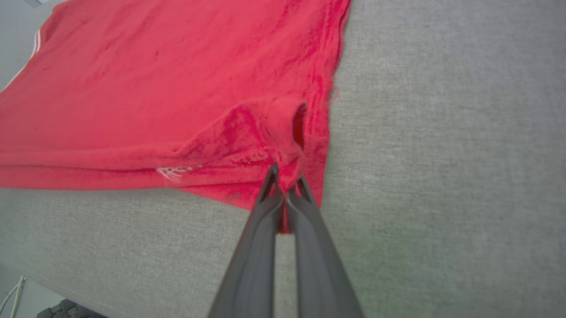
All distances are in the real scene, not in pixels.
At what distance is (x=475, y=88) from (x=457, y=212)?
81 mm

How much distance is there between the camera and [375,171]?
131 mm

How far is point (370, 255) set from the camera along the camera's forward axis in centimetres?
12.0

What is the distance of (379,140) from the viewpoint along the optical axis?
0.135 m

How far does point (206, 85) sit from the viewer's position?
0.183m

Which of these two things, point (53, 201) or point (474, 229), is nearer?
point (474, 229)

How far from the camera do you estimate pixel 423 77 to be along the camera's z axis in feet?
0.466

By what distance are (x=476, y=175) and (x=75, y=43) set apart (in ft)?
1.401

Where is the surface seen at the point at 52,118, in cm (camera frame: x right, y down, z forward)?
(-24.2, -4.1, 21.5)

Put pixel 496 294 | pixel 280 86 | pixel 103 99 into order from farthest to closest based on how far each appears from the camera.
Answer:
pixel 103 99, pixel 280 86, pixel 496 294

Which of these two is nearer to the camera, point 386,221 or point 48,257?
point 386,221

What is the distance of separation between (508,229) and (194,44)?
10.62 inches

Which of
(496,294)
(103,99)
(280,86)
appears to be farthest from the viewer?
(103,99)

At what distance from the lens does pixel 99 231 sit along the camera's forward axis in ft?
0.544

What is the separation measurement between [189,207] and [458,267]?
16.6 centimetres

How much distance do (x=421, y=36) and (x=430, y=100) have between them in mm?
55

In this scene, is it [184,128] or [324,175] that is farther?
[184,128]

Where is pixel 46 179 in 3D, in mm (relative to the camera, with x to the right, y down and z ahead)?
(-222, 21, 192)

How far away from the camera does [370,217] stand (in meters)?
0.125

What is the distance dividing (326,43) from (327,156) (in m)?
0.090

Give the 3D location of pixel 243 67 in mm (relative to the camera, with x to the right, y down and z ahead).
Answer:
(-32, -75, 178)

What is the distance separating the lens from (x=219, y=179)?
0.150 metres

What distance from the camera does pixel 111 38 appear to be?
23.9 cm
